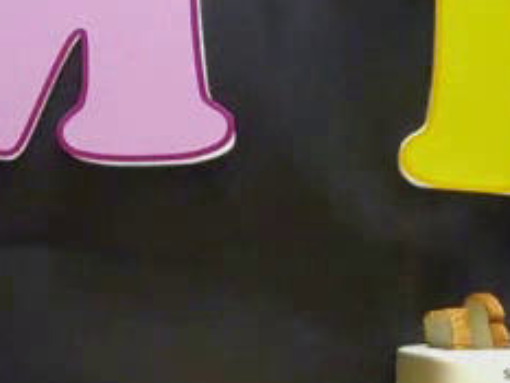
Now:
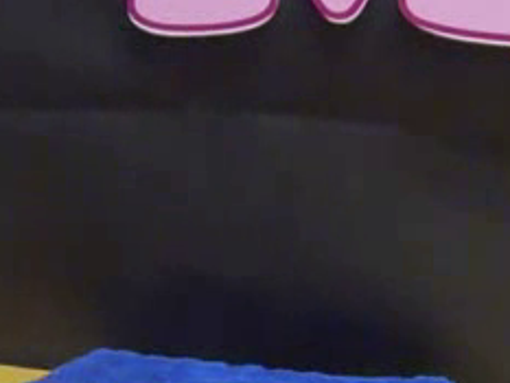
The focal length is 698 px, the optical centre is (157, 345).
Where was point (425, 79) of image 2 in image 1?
[87, 201]
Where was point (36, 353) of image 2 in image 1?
out of view
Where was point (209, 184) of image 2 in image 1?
out of view
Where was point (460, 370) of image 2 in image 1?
out of view
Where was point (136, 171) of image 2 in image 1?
out of view
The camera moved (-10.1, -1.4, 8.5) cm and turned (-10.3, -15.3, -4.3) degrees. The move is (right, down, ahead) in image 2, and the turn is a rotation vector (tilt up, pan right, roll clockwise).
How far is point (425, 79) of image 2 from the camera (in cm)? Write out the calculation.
Match in image 1: (87, 201)
Lens distortion: too large to triangulate
Estimated depth ≈ 48.8 cm
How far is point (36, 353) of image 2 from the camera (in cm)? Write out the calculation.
Match in image 1: out of view, so can't triangulate
Estimated depth ≈ 71.7 cm
